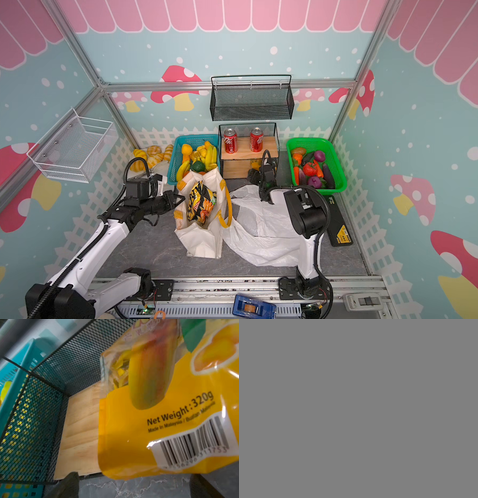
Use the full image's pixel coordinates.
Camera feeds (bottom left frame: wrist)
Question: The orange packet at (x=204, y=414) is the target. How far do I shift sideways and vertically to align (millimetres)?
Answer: right: 39 mm, then up: 51 mm

